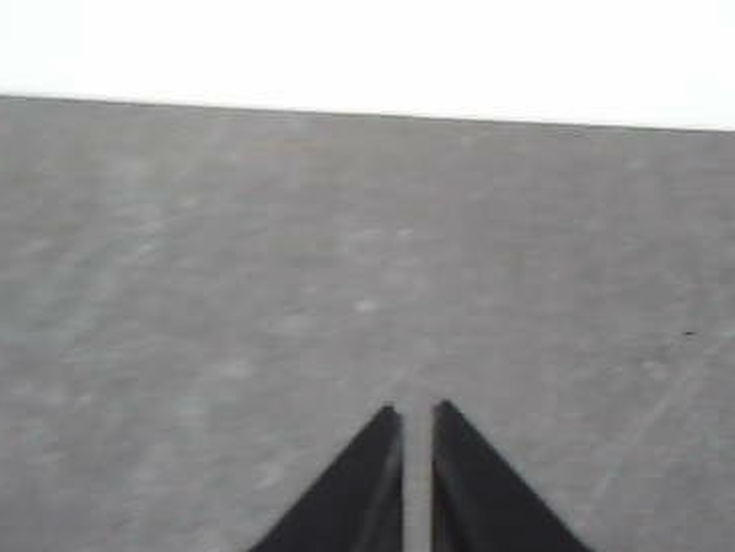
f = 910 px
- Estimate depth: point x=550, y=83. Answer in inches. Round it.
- About 29 in.
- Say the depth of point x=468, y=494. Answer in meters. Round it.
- About 0.10 m.
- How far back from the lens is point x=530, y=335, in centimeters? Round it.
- About 52 cm.
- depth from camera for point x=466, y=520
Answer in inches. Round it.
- About 4 in.
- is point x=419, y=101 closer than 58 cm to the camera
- No.
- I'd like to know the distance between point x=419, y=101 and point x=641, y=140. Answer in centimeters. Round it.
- About 19 cm.
